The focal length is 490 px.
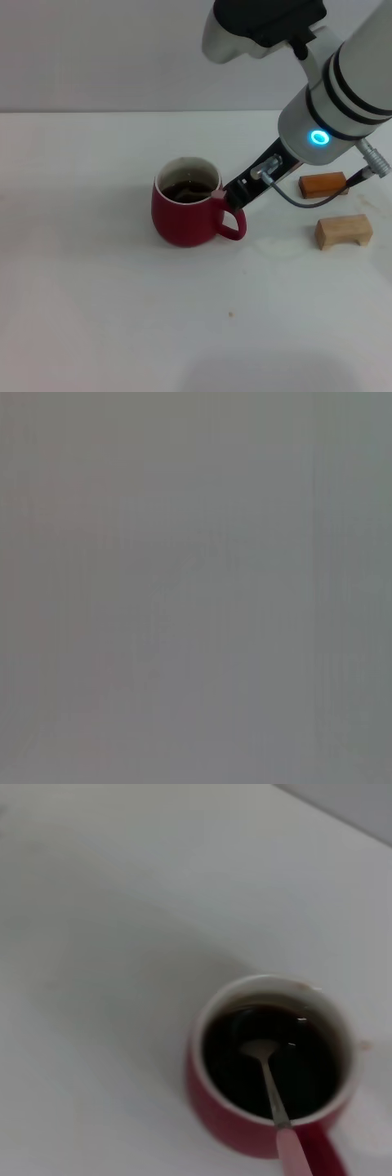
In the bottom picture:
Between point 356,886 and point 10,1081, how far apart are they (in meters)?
0.283

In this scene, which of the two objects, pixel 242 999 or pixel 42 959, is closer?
pixel 242 999

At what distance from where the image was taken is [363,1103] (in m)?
0.309

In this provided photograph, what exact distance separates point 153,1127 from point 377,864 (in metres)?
0.258

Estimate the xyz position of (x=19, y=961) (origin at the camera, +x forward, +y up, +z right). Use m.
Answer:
(0.354, 0.013, -0.127)

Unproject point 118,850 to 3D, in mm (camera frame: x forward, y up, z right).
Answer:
(397, 104, -62)

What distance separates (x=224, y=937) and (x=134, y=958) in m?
0.067

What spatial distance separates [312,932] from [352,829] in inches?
4.05

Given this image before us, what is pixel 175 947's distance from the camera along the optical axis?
0.358 m

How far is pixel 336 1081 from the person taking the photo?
0.253 metres

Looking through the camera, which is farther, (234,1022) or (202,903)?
(202,903)

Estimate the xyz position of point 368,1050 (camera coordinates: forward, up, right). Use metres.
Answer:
(0.324, -0.046, 0.111)

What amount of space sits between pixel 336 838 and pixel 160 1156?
0.275 m

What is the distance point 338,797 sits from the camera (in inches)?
15.38

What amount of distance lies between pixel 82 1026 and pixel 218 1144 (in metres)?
0.118

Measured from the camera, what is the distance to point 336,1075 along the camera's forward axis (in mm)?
257

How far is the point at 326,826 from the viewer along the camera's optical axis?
404mm

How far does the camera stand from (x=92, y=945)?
0.360 meters

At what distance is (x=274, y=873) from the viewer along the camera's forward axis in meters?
0.385

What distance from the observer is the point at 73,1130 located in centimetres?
30.3
